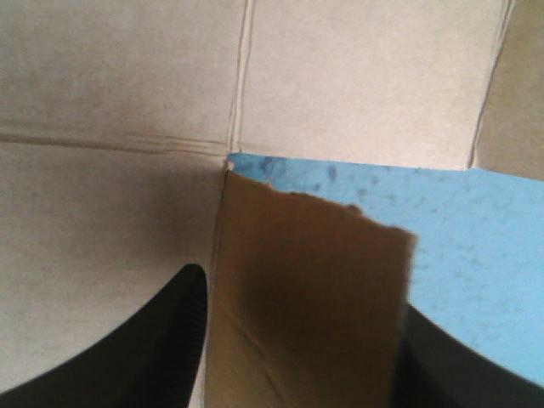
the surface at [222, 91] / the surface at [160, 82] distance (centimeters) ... 2
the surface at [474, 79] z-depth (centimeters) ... 18
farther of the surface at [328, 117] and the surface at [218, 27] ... surface at [328, 117]
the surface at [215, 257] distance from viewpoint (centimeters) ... 15
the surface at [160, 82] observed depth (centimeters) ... 13
